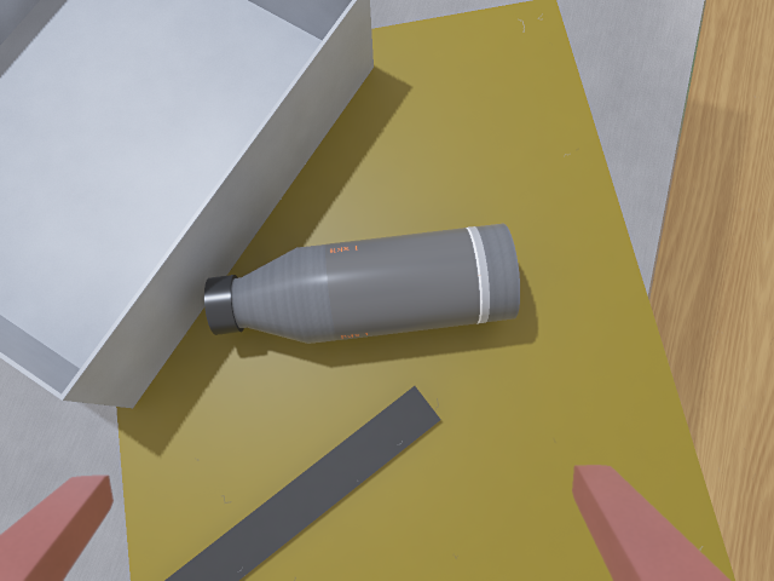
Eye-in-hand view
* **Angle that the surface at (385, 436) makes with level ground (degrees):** 0 deg
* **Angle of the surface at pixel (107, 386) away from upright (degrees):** 0 deg
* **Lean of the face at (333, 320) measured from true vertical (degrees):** 43 deg
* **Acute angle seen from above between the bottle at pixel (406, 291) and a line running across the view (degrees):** 7 deg
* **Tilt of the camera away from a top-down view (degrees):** 14 deg
